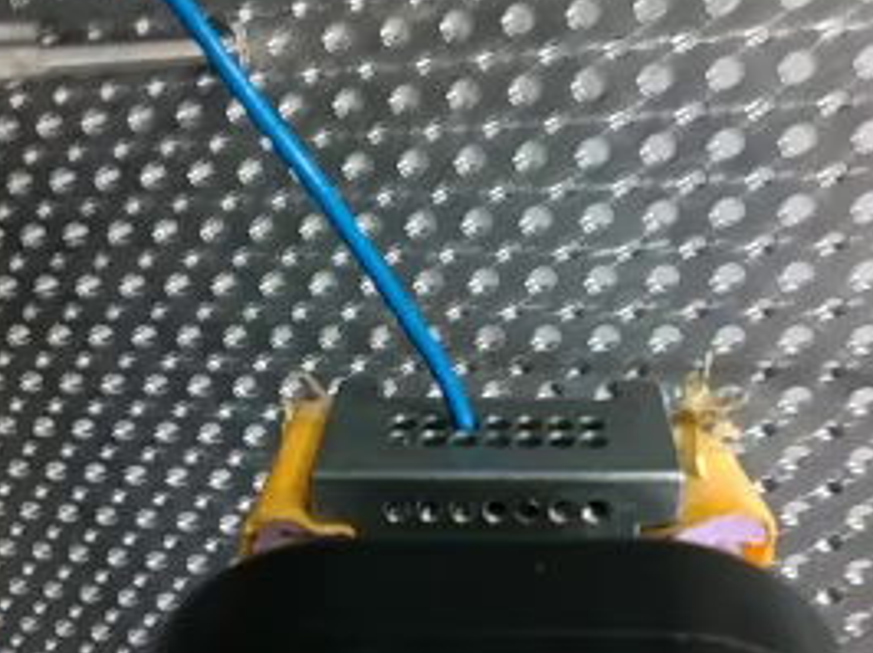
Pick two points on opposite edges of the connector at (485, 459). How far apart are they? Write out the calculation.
Actual size ≈ 4.3 cm
Opposite edges: (316, 459), (677, 459)
Apparent size = 677 − 316 = 361 px
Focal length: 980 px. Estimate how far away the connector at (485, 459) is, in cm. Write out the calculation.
Distance = focal length × actual size ÷ apparent size = 980 × 4.3 ÷ 361 = 11.7 cm
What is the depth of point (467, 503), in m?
0.115
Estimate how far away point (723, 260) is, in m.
0.305
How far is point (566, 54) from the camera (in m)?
0.297
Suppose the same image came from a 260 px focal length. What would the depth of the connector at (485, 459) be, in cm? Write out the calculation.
Distance = focal length × actual size ÷ apparent size = 260 × 4.3 ÷ 361 = 3.1 cm
